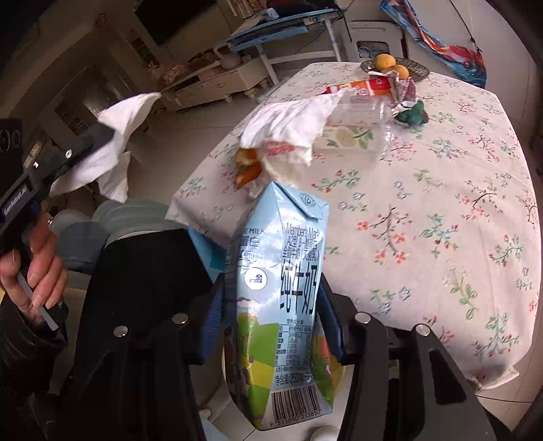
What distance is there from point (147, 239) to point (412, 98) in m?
0.451

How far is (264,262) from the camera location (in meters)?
0.090

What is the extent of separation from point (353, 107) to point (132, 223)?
59.5 centimetres

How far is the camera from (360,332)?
6.7 cm

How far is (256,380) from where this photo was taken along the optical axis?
72 millimetres

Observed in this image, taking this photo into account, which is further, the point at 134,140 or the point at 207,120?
the point at 134,140

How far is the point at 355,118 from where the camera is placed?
16.1cm

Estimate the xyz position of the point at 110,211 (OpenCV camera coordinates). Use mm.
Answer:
(-543, -53, 548)

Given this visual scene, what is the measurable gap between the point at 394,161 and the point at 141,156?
2.561 m

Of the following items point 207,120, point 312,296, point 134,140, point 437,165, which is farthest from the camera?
point 134,140

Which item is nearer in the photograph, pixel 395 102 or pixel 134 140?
pixel 395 102

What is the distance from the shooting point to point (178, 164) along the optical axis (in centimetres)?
138.2

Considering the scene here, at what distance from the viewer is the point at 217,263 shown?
0.383m

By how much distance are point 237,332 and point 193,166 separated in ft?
4.448

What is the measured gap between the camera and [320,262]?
0.325 ft

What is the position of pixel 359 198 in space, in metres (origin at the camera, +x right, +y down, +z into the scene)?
(0.082, -0.027, 0.182)

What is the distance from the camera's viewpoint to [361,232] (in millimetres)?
163

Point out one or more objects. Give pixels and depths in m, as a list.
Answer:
- blue milk carton [285,299]: 0.088 m
- floral tablecloth [441,204]: 0.143 m
